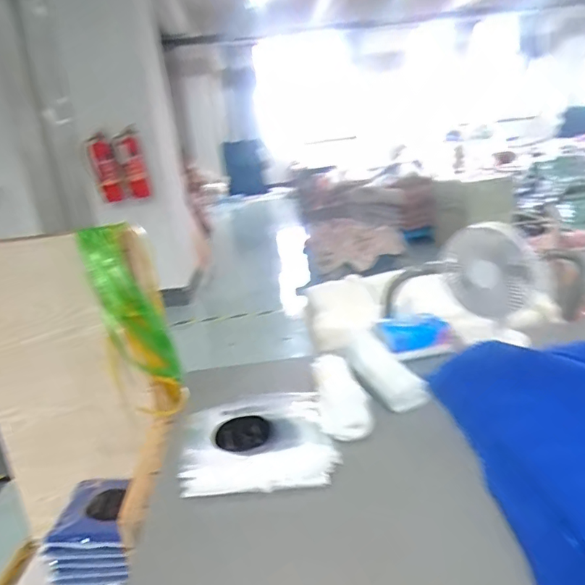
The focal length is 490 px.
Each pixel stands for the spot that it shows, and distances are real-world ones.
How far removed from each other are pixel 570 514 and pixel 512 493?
0.076 meters

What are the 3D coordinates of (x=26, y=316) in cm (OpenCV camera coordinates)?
(-46.3, 4.1, 84.4)

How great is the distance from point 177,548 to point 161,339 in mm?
333

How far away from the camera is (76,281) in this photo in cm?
81.4

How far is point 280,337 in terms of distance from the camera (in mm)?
2941

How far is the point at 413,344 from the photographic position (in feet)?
3.243

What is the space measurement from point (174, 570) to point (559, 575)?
46.3 cm

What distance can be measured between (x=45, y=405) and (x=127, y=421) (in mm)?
153

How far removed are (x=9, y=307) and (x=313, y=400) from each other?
54.9 centimetres

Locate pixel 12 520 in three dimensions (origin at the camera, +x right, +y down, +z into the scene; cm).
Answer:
(-99.9, 81.3, 173.3)

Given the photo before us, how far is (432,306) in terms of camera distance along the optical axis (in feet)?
3.578

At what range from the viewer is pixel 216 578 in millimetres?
656

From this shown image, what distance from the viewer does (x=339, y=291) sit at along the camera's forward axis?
59.71 inches

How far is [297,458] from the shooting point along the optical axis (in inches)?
28.00

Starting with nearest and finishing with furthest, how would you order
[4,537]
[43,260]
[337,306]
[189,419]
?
[43,260], [189,419], [337,306], [4,537]

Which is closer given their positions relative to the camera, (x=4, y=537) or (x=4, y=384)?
(x=4, y=384)

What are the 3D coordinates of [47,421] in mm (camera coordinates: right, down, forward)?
(-459, 242, 910)

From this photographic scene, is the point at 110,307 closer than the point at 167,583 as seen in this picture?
No

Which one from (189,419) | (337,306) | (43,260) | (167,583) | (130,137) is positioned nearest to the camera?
(167,583)

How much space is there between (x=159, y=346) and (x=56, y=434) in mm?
282

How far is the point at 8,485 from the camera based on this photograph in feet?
5.829

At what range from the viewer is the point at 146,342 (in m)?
0.845

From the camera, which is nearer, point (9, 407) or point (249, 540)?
point (249, 540)
